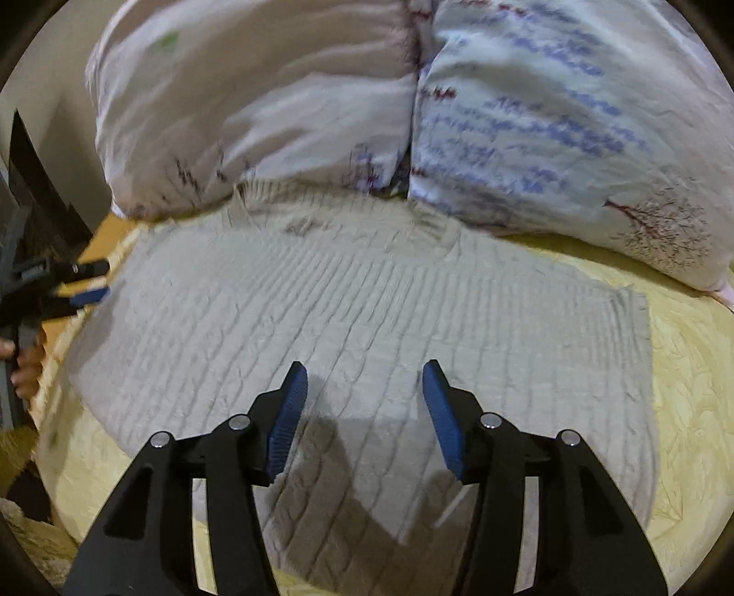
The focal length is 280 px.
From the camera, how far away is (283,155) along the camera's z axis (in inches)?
7.71

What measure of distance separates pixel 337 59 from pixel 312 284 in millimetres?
172

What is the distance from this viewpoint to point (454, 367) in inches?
5.14

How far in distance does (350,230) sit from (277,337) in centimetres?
10.0

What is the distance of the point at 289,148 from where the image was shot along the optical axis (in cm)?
19.2

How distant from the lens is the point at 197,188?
0.243 metres

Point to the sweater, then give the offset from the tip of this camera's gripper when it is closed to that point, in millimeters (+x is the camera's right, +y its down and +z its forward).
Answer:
[367, 312], offset (0, -30, 29)

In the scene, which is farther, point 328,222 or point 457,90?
point 328,222

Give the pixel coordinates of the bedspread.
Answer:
(688,413)

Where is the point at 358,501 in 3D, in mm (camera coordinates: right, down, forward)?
(-3, 82, 94)

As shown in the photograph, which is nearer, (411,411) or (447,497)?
(447,497)

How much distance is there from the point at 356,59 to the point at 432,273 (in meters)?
0.171

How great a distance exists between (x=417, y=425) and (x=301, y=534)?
0.235ft

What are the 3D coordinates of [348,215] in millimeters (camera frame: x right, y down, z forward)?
(-14, -67, 216)

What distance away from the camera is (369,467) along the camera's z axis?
104mm

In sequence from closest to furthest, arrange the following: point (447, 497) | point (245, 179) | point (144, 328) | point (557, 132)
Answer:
point (447, 497) → point (557, 132) → point (144, 328) → point (245, 179)

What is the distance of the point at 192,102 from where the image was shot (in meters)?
0.165

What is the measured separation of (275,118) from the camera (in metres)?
0.179

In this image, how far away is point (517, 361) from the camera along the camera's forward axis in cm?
12.8
